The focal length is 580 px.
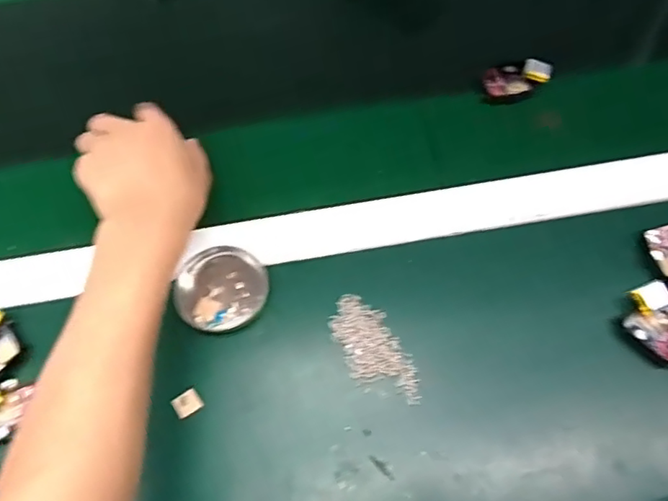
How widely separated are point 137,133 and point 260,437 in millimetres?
236

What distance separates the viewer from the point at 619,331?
15.72 inches

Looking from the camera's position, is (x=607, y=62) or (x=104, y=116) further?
(x=607, y=62)

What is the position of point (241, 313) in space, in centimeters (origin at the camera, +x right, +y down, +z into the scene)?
(-6.8, 4.6, 42.3)

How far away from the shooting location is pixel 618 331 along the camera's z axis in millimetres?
400

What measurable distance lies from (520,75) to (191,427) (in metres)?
0.398

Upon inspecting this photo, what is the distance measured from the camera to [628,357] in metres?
0.409

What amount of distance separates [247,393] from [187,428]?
1.99 inches

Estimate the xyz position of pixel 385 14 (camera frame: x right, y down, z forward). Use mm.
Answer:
(103, -469, 1169)

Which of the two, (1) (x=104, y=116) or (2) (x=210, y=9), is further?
(2) (x=210, y=9)

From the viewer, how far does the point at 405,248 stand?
1.444 ft

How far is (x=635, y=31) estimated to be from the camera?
0.994m

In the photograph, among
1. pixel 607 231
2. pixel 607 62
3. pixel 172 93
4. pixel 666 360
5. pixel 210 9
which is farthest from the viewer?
pixel 607 62

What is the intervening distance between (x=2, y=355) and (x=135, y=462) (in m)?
0.178

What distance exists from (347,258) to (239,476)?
6.98 inches

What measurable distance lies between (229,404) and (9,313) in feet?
0.572

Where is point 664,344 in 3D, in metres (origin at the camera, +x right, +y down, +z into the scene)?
(0.227, 0.065, 0.389)

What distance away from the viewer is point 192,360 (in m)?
0.432

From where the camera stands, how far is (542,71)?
0.511 metres

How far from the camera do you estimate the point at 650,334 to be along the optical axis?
0.391m

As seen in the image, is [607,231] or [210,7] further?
[210,7]

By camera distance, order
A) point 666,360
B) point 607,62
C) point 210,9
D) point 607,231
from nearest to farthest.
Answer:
point 666,360 → point 607,231 → point 210,9 → point 607,62

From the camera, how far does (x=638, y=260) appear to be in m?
0.421
